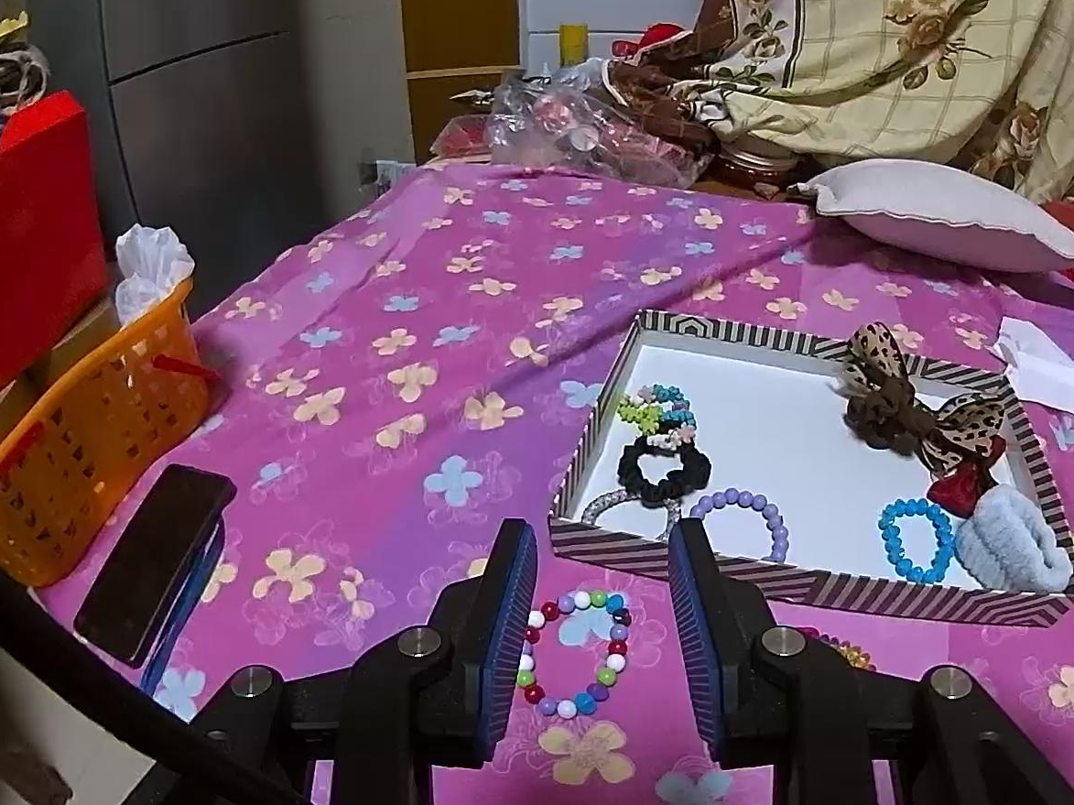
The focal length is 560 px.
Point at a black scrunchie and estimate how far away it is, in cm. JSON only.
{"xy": [693, 476], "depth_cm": 35.3}
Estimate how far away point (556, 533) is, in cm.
30.5
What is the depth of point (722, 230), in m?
0.703
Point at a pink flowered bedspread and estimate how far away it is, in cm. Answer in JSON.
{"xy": [418, 364], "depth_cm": 43.8}
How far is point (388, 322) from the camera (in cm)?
52.2
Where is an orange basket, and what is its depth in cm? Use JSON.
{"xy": [144, 360], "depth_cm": 32.3}
